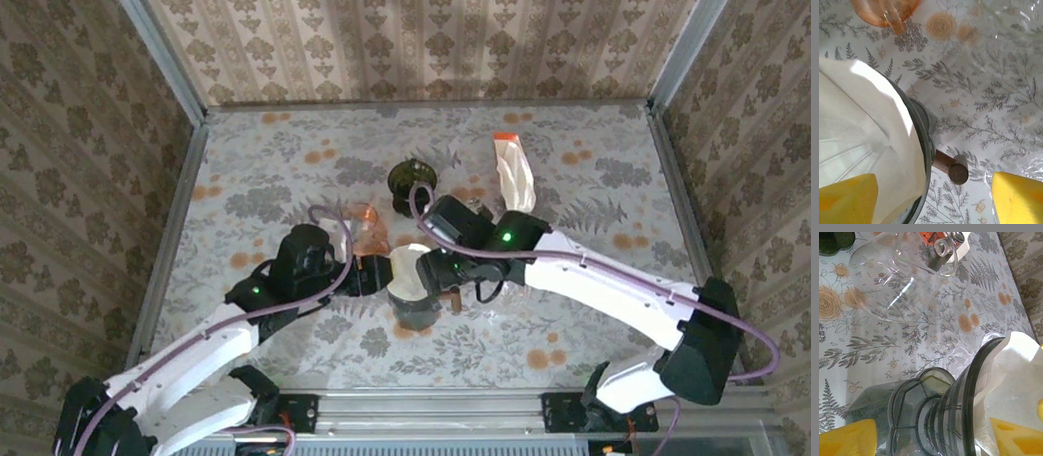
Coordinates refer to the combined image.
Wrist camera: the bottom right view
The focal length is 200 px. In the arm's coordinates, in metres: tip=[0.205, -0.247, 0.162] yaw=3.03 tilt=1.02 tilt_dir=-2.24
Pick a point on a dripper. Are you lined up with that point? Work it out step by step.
Dripper: at (927, 426)
Going straight down, the gripper lands at: (927, 427)
Offset right in the image ~ 0.039 m
Offset up in the image ~ 0.001 m
Image right, in the arm's axes = (cos(yaw), sin(yaw)) = (cos(3.03), sin(3.03)) = (-0.994, 0.111)
Image up, in the arm's axes = (-sin(yaw), cos(yaw)) = (-0.111, -0.994)
Move = offset right * image right + offset up * image up = 0.039 * (-0.994, 0.111) + 0.001 * (-0.111, -0.994) = (-0.039, 0.003) m
Target = tip + move = (0.205, -0.247) + (-0.039, 0.003) = (0.166, -0.244) m
Distance to move = sqrt((-0.039)**2 + 0.003**2) = 0.039 m
Lined up (within 0.02 m)? 0.039 >= 0.02, so no
